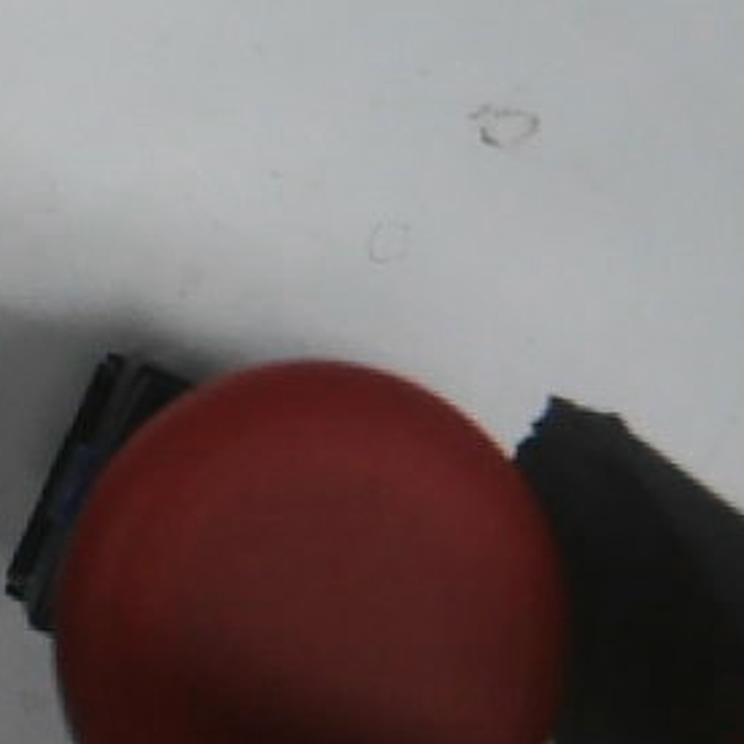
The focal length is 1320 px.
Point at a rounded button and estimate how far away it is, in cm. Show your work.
Pixel: (314, 613)
Edges: (57, 630), (564, 630)
Size in the image = 564 - 57 = 507 px
True size ≈ 3.8 cm
Distance = focal length × true size / size in the image = 1320 × 3.8 / 507 = 9.9 cm
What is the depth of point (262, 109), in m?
0.179
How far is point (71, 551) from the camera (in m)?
0.100
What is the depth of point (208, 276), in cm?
17.5
